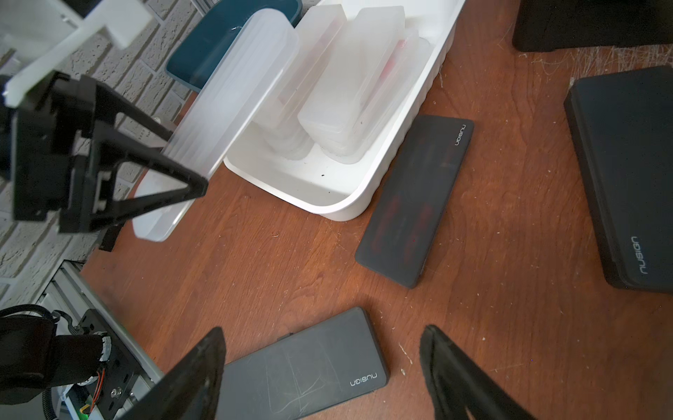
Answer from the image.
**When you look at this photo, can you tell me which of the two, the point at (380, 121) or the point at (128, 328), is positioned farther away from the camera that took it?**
The point at (128, 328)

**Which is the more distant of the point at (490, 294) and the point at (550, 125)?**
The point at (550, 125)

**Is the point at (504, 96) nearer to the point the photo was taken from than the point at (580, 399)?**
No

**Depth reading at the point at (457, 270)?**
About 24.1 cm

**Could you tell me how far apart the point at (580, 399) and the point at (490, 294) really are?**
About 8.2 cm

